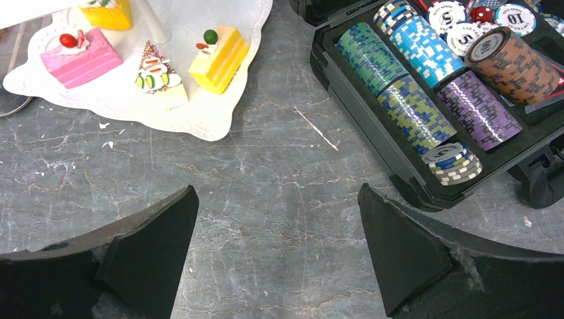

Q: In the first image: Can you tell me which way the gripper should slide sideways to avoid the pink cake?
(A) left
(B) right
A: (B) right
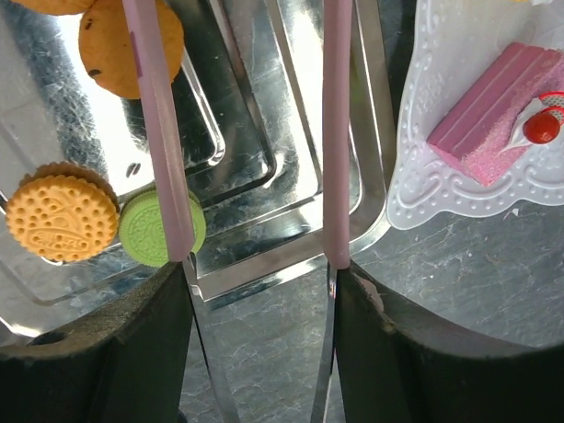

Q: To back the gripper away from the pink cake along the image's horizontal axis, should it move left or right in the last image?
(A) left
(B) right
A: (A) left
